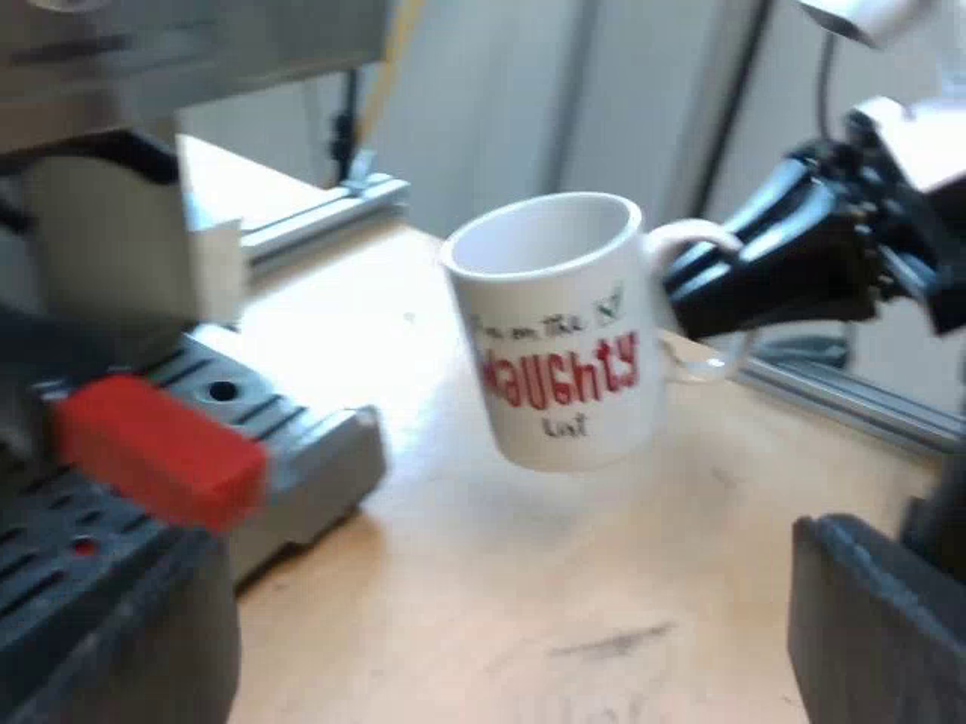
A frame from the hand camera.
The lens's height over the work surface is 32.6 centimetres.
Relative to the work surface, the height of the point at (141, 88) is 23.3 centimetres.
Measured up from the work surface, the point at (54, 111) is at 23.2 centimetres.
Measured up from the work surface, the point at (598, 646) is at 0.0 centimetres.
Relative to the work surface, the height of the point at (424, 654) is 0.0 centimetres.
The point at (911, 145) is 23.5 centimetres above the work surface.
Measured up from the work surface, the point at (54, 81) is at 24.0 centimetres.
